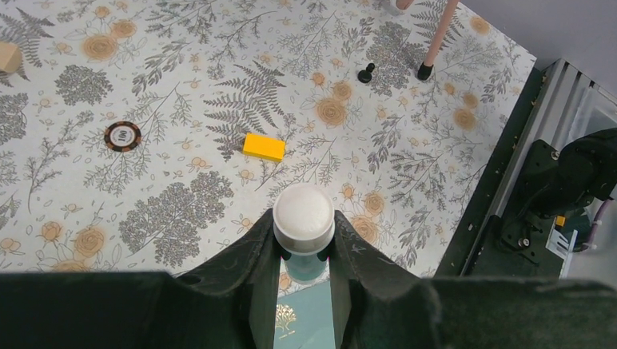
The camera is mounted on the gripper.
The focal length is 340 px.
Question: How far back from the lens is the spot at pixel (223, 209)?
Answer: The depth is 405 millimetres.

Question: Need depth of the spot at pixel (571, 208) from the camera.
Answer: The camera is 454 millimetres from the spot at pixel (571, 208).

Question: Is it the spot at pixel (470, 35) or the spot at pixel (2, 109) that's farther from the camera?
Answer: The spot at pixel (470, 35) is farther.

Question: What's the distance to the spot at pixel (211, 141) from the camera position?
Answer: Roughly 431 millimetres from the viewpoint.

